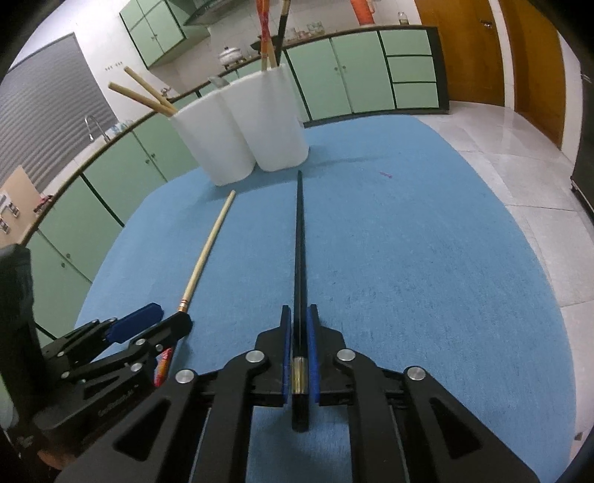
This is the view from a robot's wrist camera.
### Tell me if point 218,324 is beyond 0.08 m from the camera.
Yep.

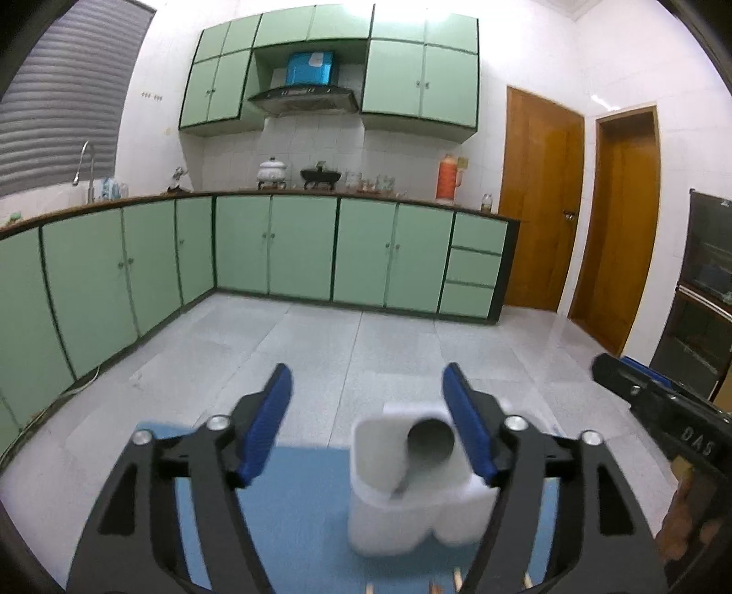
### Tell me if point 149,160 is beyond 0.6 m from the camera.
Yep.

